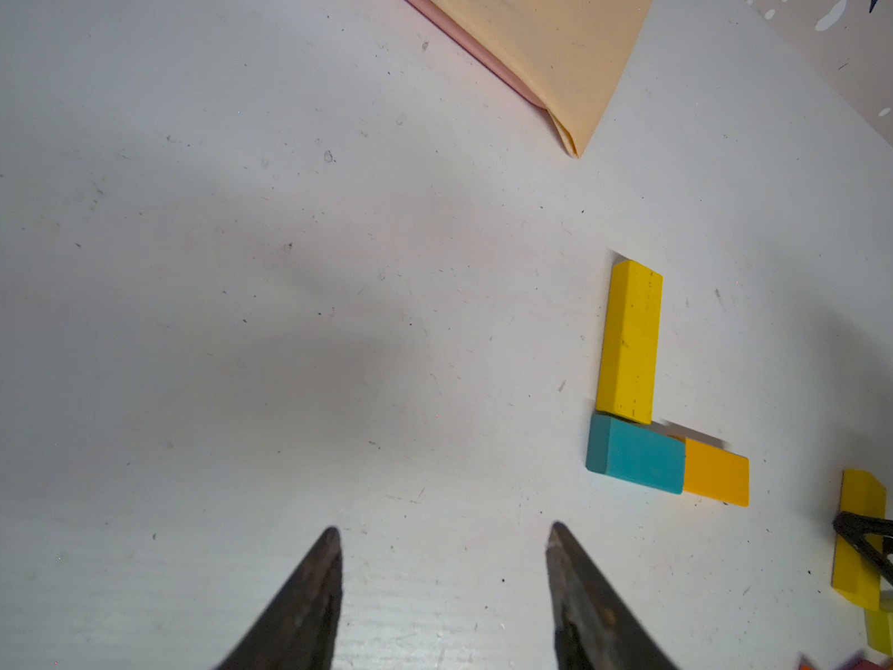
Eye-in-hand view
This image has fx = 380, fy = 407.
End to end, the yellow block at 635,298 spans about 9.0 cm.
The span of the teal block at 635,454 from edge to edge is 2.9 cm.
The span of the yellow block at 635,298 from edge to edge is 3.3 cm.
